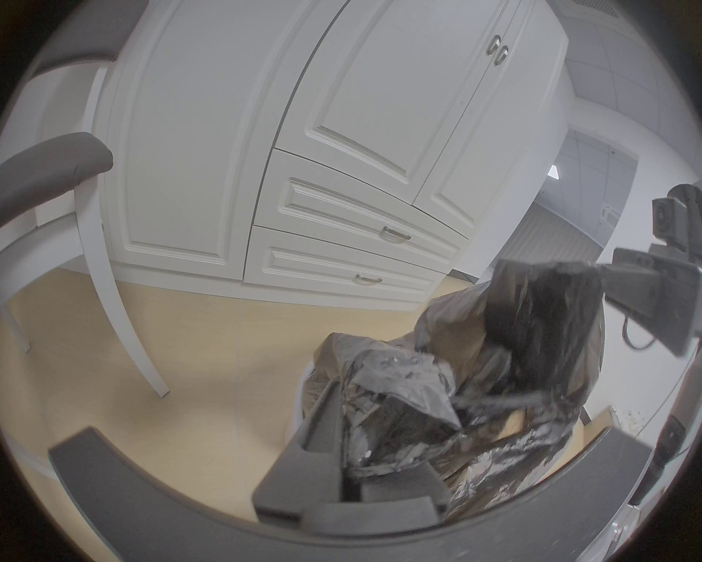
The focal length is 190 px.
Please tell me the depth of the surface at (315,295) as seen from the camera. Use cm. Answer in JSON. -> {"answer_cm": 64.3}
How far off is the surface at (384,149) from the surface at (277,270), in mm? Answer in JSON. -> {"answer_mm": 428}
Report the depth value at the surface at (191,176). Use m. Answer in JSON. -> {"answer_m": 0.292}
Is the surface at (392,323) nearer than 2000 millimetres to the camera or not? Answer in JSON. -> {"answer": true}
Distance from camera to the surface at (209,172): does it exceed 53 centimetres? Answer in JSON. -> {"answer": false}
